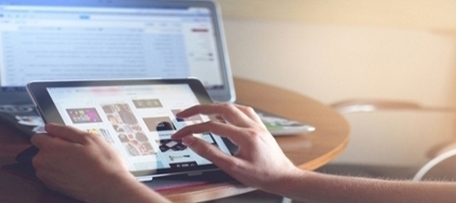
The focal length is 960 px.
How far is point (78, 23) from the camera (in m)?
1.419
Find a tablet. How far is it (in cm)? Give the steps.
Position in the image: (133, 119)
Edges: (27, 87), (235, 149)
Apparent size = sqrt((235 - 27)**2 + (149 - 87)**2) = 217 px
Real size ~ 27.0 cm
Depth = focal length * real size / apparent size = 960 * 27.0 / 217 = 119.4 cm
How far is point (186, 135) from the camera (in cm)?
119.1
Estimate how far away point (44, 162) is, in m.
1.092
